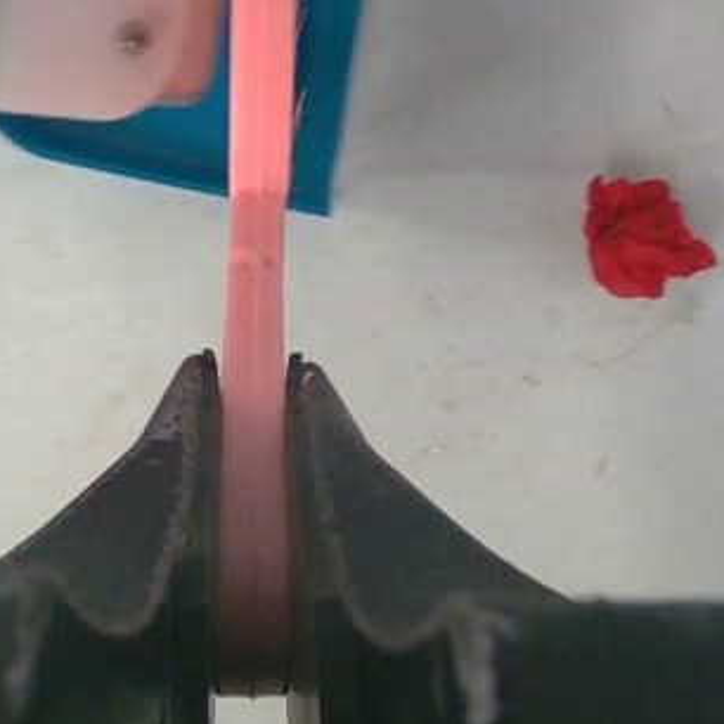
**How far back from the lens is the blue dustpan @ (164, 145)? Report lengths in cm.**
The camera is 31.6 cm from the blue dustpan @ (164, 145).

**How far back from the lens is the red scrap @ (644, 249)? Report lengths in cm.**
The camera is 29.0 cm from the red scrap @ (644, 249).

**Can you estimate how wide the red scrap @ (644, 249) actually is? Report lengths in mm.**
Around 30 mm, I'd say.

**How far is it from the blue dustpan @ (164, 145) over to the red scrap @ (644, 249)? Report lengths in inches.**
Estimated: 5.7 in.

